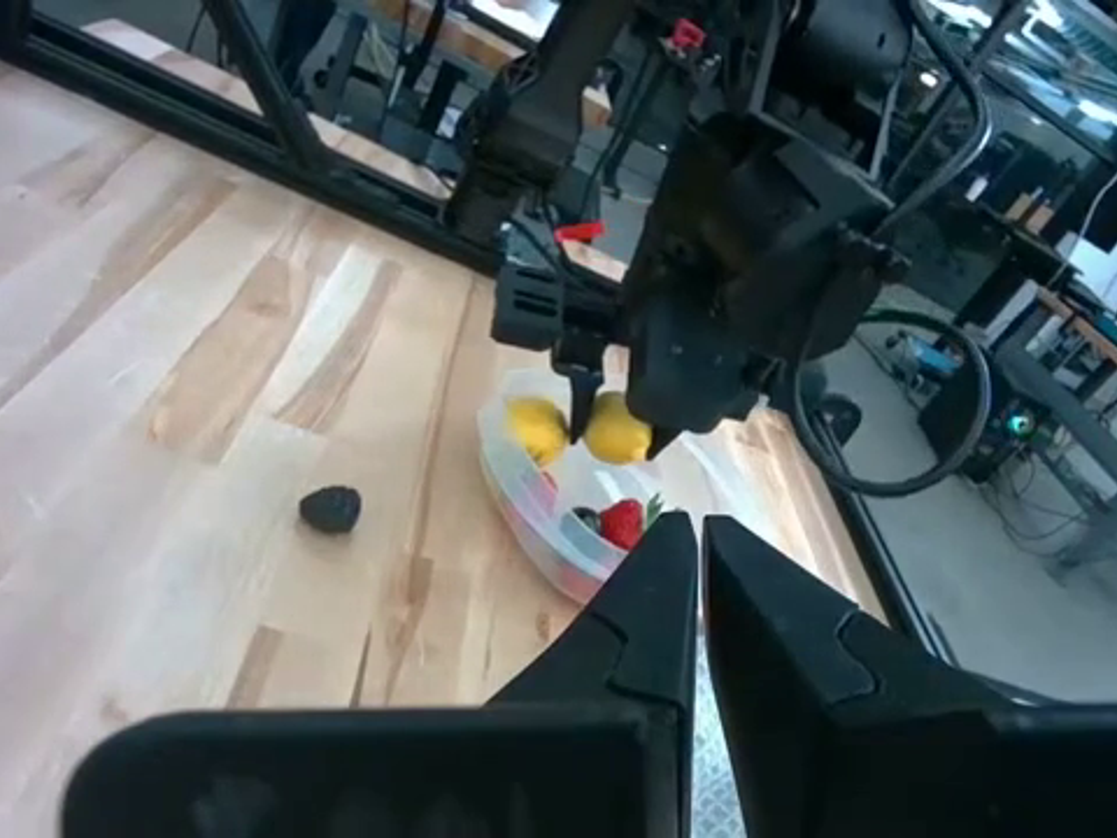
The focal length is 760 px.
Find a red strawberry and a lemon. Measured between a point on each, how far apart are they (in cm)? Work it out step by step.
Red strawberry: at (624, 513), depth ≈ 43.7 cm
Lemon: at (617, 434), depth ≈ 42.5 cm
Difference across the image ≈ 4.6 cm
Depth difference = 43.7 - 42.5 = 1.2 cm
Straight-line distance = sqrt(difference across the image^2 + depth difference^2) = sqrt(4.6^2 + 1.2^2) = 4.8 cm
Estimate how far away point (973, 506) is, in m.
3.369
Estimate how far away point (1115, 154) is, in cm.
452.4
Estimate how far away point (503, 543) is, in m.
0.415
